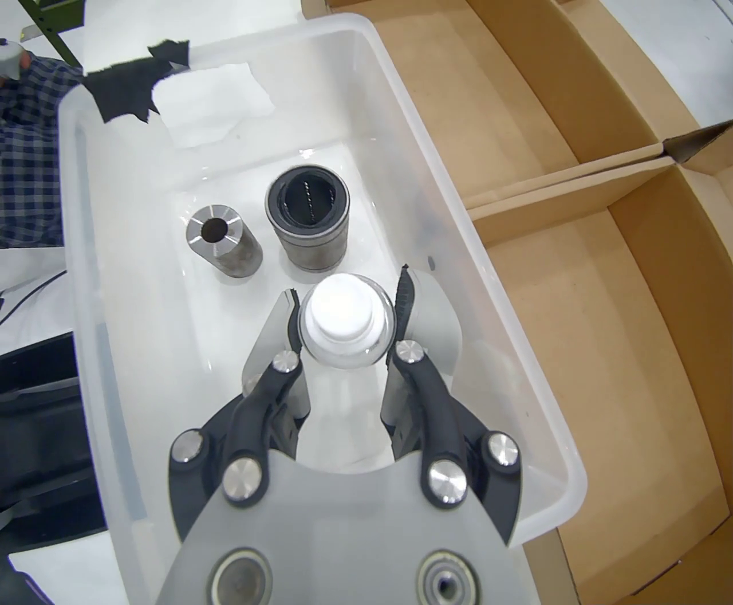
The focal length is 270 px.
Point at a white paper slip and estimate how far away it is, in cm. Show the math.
Pixel: (215, 106)
Endpoints: (197, 70), (228, 133)
Size in pixels = sqrt((228 - 197)^2 + (133 - 70)^2) = 70 px
Actual size: about 4.6 cm
Distance = focal length * actual size / size in pixels = 270 * 4.6 / 70 = 17.7 cm
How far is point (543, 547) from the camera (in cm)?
18.6
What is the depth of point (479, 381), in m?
0.168
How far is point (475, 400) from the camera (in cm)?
18.3
